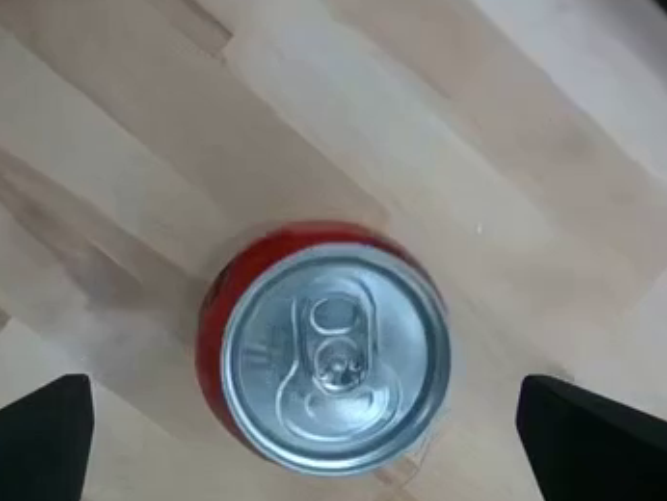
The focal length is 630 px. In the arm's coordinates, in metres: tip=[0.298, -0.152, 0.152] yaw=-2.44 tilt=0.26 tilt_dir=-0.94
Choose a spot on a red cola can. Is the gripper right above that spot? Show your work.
Red cola can: pixel (324, 334)
Going straight down, the gripper lands at: (305, 367)
Gap right in the image: about 0.005 m
Gap up in the image: about 0.008 m
Image right, in the arm's axes = (cos(yaw), sin(yaw)) = (cos(-2.44), sin(-2.44)) = (-0.764, -0.645)
Image up, in the arm's axes = (-sin(yaw), cos(yaw)) = (0.645, -0.764)
Move = gap right * image right + gap up * image up = 0.005 * (-0.764, -0.645) + 0.008 * (0.645, -0.764) = (0.001, -0.009) m
Target = tip + move = (0.298, -0.152) + (0.001, -0.009) = (0.299, -0.161) m
Length of the move = sqrt(0.001^2 + (-0.009)^2) = 0.009 m
Lined up (within 0.02 m)? 0.009 < 0.02, so yes
